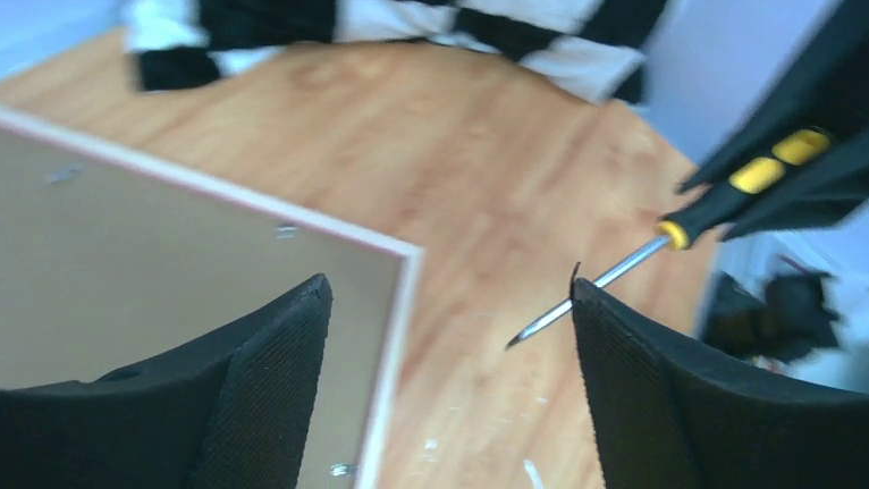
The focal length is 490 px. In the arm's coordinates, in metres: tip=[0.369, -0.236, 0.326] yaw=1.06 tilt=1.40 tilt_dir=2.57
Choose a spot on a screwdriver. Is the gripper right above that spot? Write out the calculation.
Screwdriver: at (730, 196)
Going straight down, the gripper lands at: (318, 415)
Error right in the image ≈ 0.149 m
Error up in the image ≈ 0.074 m
Image right, in the arm's axes = (cos(yaw), sin(yaw)) = (cos(1.06), sin(1.06)) = (0.489, 0.872)
Image up, in the arm's axes = (-sin(yaw), cos(yaw)) = (-0.872, 0.489)
Move = error right × image right + error up × image up = 0.149 × (0.489, 0.872) + 0.074 × (-0.872, 0.489) = (0.008, 0.166) m
Goal = tip + move = (0.369, -0.236) + (0.008, 0.166) = (0.377, -0.070) m
Distance to move = √(0.008² + 0.166²) = 0.166 m
Lined up (within 0.02 m)? 0.166 ≥ 0.02, so no
